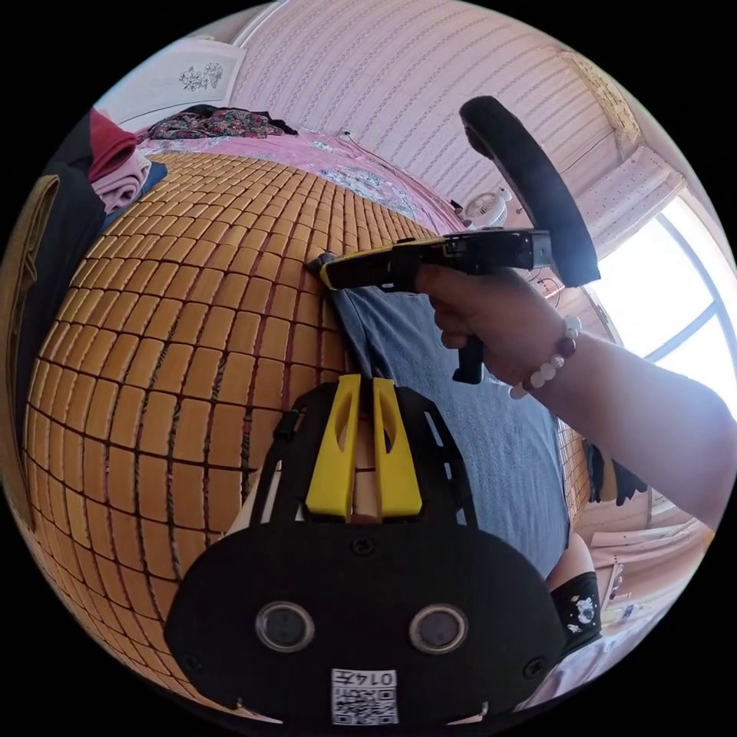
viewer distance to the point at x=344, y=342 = 7.8 inches
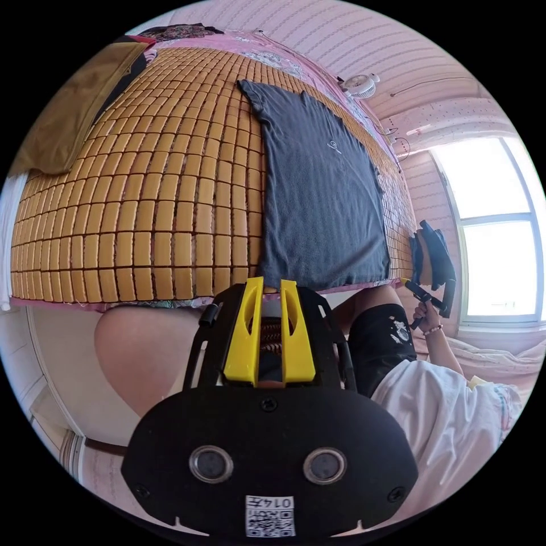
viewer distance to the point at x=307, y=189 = 11.0 inches
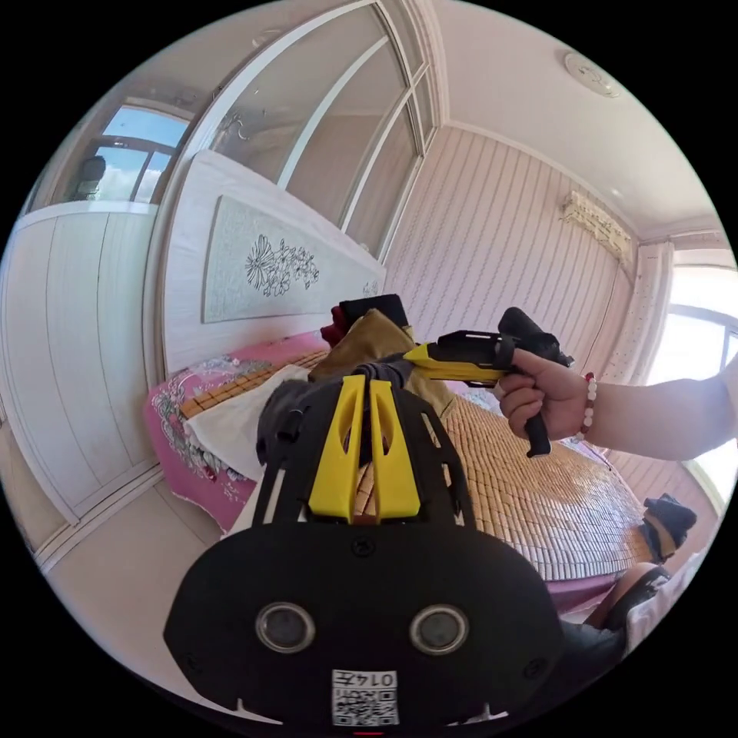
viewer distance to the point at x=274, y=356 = 28.3 inches
